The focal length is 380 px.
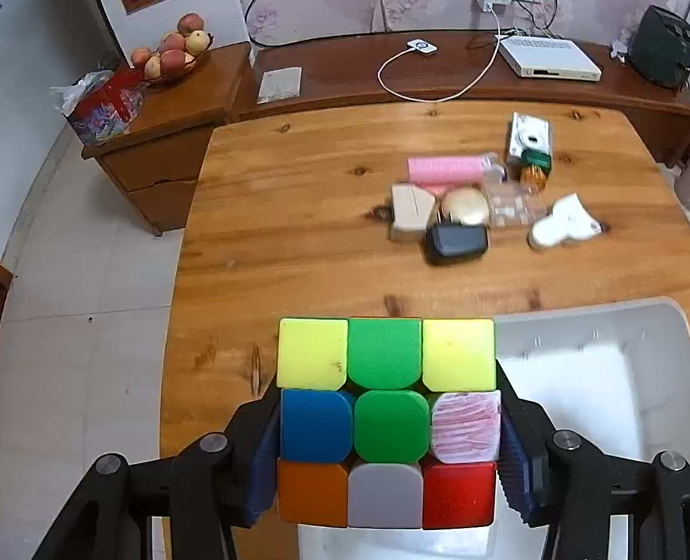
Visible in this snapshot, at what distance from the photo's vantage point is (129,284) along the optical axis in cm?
119.9

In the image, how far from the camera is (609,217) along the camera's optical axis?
0.36m

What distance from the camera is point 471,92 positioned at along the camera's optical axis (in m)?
0.93

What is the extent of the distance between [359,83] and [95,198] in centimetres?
130.2

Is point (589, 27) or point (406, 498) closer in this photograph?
point (406, 498)

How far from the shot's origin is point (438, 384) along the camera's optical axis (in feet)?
0.27

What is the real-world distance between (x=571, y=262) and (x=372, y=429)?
350 millimetres

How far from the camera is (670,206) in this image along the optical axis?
0.36m

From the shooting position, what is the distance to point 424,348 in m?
0.09

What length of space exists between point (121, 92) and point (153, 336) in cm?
73.5

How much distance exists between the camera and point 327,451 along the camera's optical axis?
0.08 meters

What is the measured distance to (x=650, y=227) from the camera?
1.143ft

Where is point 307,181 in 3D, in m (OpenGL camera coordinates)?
(-0.045, 0.114, -0.427)

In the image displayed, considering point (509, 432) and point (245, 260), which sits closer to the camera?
point (509, 432)

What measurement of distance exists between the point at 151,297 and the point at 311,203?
0.98m

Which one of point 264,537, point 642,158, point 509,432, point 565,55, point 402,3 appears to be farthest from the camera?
point 402,3

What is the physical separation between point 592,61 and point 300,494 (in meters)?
1.53

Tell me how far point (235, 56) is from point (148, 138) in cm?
35.6

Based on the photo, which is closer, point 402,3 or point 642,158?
point 642,158

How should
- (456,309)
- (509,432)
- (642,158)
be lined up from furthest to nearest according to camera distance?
(642,158)
(456,309)
(509,432)

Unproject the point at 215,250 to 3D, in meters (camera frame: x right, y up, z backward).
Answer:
(-0.142, 0.031, -0.396)

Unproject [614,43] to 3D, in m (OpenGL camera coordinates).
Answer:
(1.060, 0.969, -1.003)

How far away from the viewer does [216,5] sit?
0.89m
